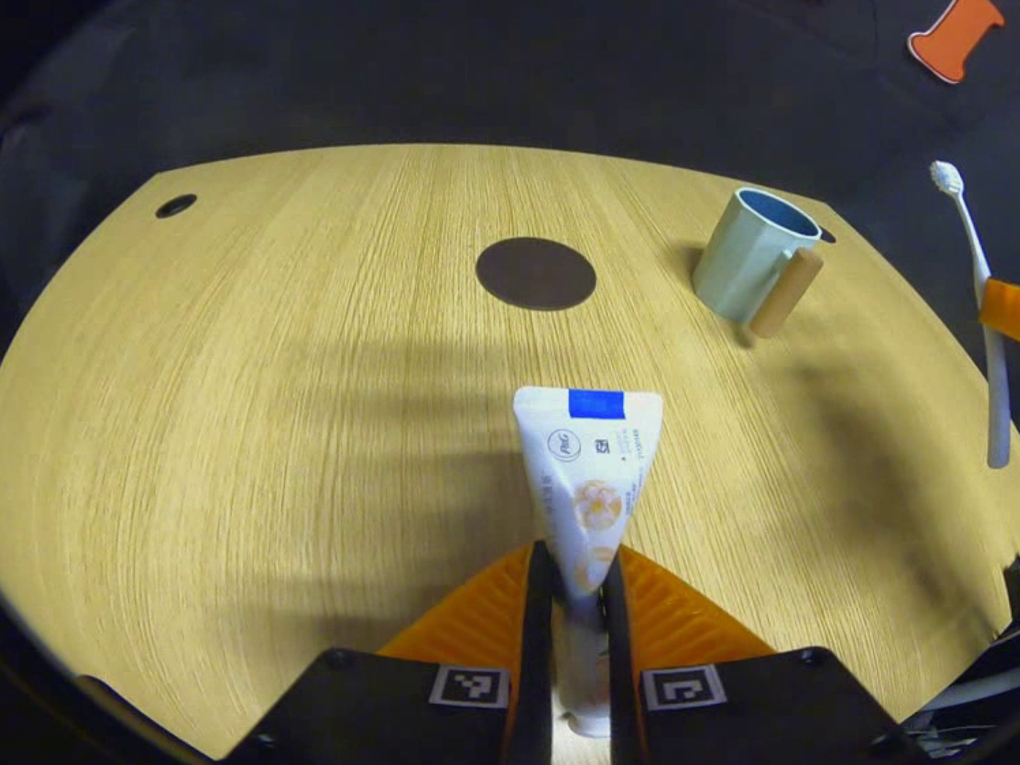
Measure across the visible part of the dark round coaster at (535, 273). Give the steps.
Actual size ≈ 10.9 cm
Edge pixels: (477, 262), (594, 285)
Apparent size = √((594 − 477)² + (285 − 262)²) = 119 px
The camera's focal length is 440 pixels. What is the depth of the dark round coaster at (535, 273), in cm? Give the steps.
Distance from the camera = focal length × actual size / apparent size = 440 × 10.9 / 119 = 40.3 cm
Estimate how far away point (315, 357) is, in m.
0.27
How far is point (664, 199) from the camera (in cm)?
53.1
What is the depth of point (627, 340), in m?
0.35
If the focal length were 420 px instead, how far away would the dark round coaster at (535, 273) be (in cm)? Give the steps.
Distance from the camera = focal length × actual size / apparent size = 420 × 10.9 / 119 = 38.5 cm
